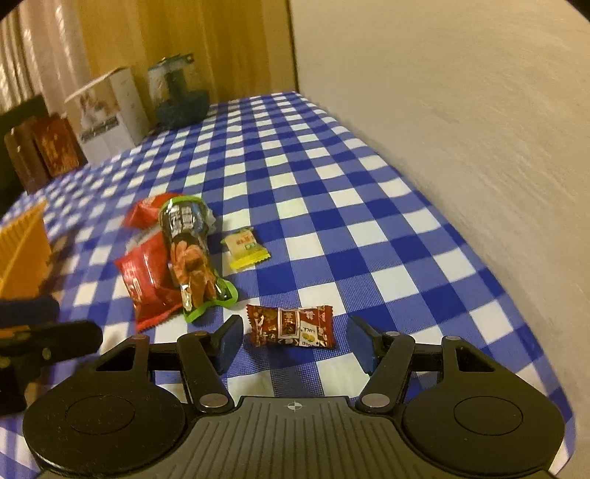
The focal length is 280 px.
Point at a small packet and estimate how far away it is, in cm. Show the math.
Location: (302, 326)
Opposite edges: (251, 325), (332, 326)
Size in the image = √((332 - 251)² + (326 - 325)²) = 81 px
Physical size ≈ 5.0 cm
Distance from the camera = focal length × physical size / size in the image = 280 × 5.0 / 81 = 17.3 cm
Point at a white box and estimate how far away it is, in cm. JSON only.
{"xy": [105, 112], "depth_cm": 41.7}
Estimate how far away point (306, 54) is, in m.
0.48
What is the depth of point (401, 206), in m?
0.25
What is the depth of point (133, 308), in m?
0.20
